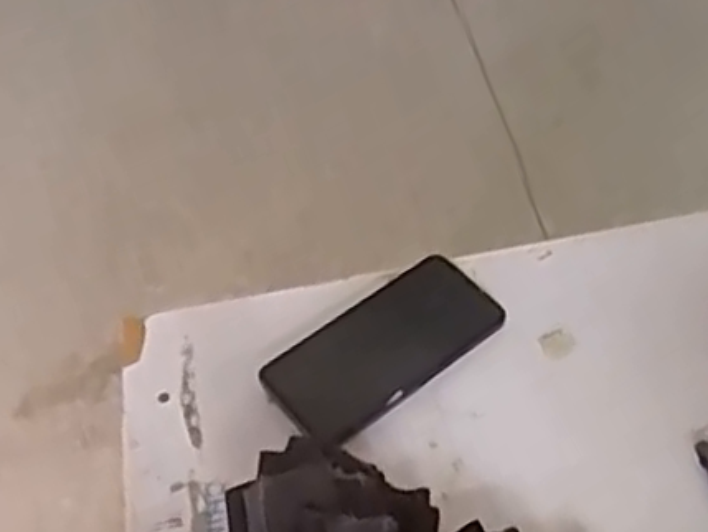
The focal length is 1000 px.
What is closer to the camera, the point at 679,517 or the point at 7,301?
the point at 679,517

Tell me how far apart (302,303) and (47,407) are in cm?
98.7

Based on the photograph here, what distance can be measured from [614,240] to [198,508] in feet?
1.16

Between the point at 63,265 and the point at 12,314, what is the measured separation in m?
0.12

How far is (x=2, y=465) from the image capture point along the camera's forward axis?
1.58 meters

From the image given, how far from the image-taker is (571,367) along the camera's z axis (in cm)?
69.1

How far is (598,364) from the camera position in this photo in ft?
2.26

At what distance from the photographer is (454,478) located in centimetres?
64.2

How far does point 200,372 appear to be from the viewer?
71.1cm

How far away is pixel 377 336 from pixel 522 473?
13.7 centimetres

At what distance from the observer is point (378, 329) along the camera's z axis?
27.80 inches

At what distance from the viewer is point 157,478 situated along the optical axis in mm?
654

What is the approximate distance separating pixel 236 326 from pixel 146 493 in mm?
141

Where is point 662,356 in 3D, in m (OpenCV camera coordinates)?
(0.212, 0.062, 0.680)

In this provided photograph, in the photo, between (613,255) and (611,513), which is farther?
(613,255)

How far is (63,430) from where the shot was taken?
1.57m

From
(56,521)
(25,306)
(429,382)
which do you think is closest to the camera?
(429,382)

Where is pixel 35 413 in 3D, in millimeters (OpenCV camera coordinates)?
(-497, 231, 1594)

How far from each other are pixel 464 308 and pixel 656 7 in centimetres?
200.6

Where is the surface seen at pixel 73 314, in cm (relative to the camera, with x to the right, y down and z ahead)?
(-50.1, 8.7, 181.9)

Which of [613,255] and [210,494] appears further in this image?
[613,255]

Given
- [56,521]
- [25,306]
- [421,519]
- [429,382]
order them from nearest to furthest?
[421,519], [429,382], [56,521], [25,306]

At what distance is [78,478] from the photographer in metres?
1.52
